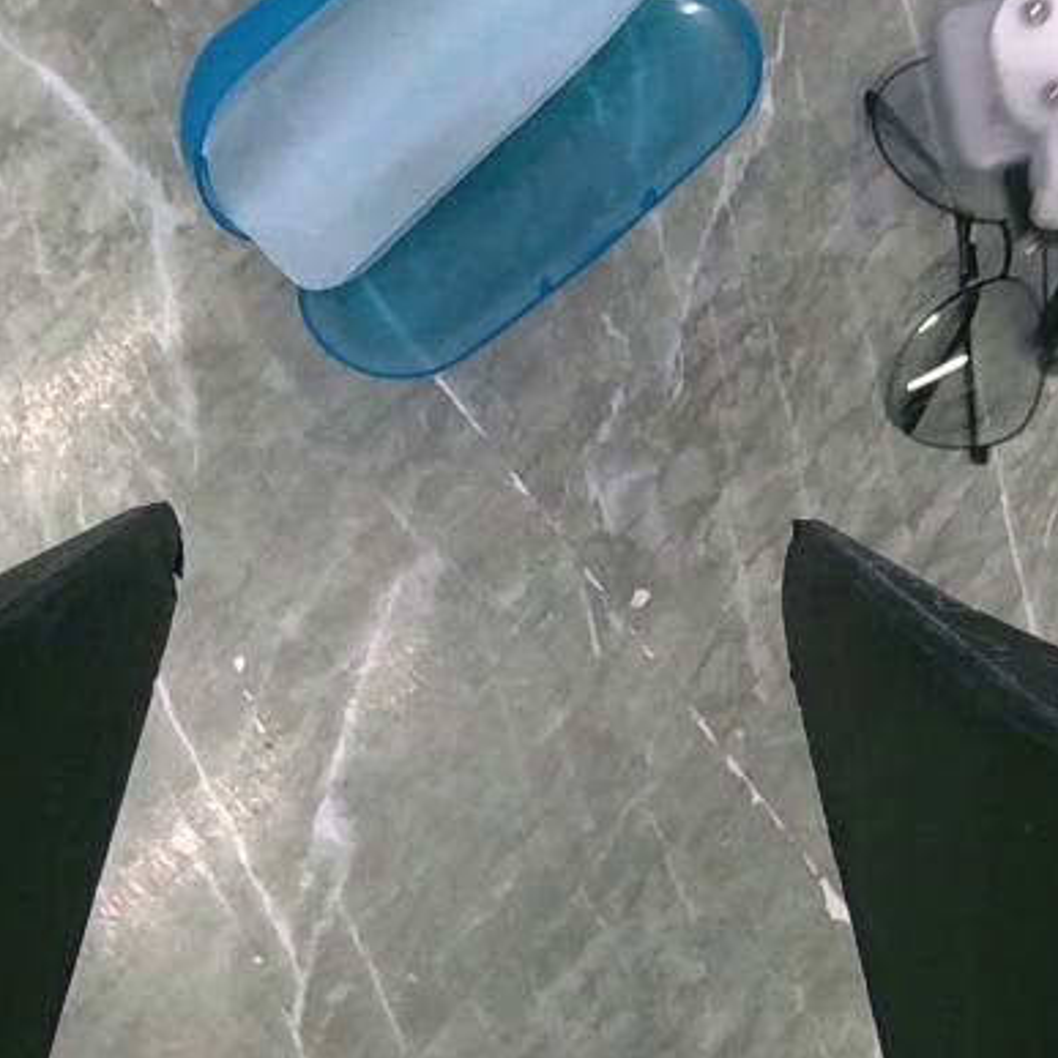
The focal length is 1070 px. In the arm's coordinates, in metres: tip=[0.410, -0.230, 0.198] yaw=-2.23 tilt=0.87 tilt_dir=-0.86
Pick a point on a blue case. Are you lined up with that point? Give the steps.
Blue case: pixel (597, 151)
Where the gripper would land if lowered vertically: (363, 449)
Error right in the picture ≈ 0.072 m
Error up in the picture ≈ 0.092 m
Picture right, in the arm's axes = (cos(yaw), sin(yaw)) = (cos(-2.23), sin(-2.23)) = (-0.612, -0.790)
Picture up, in the arm's axes = (-sin(yaw), cos(yaw)) = (0.790, -0.612)
Move = error right * picture right + error up * picture up = 0.072 * (-0.612, -0.790) + 0.092 * (0.790, -0.612) = (0.029, -0.113) m
New position = tip + move = (0.410, -0.230) + (0.029, -0.113) = (0.439, -0.343) m
Distance to move = sqrt(0.029^2 + (-0.113)^2) = 0.117 m
Lined up (within 0.02 m)? 0.117 >= 0.02, so no
